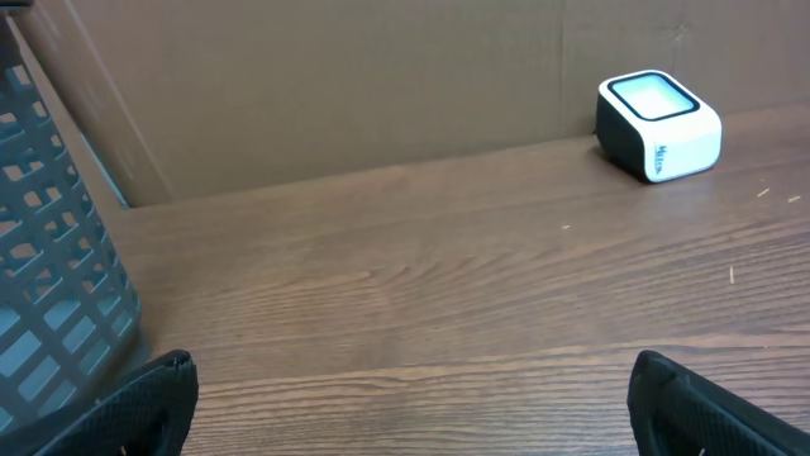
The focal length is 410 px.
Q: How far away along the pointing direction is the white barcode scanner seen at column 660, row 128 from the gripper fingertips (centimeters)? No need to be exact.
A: approx. 36 cm
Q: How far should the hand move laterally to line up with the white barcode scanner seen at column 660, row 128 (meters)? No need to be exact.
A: right 0.27 m
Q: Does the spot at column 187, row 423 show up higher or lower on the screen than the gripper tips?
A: lower
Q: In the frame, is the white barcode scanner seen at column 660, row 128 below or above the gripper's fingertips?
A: above
